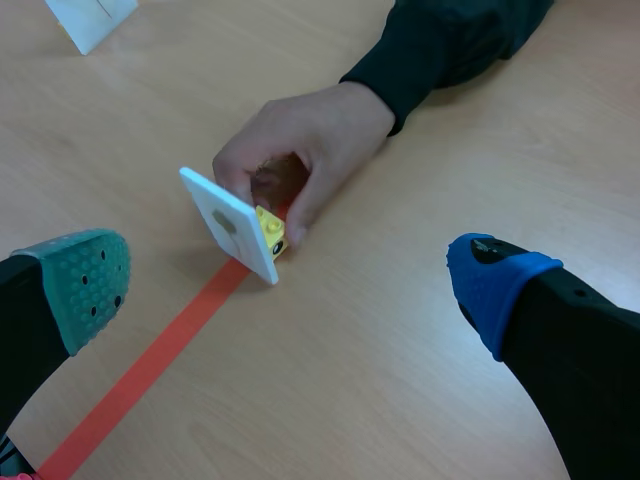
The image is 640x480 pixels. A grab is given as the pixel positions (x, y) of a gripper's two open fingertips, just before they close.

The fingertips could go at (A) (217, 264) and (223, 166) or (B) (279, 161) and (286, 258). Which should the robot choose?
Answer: A

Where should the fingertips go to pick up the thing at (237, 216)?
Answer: [[204, 243], [250, 190]]

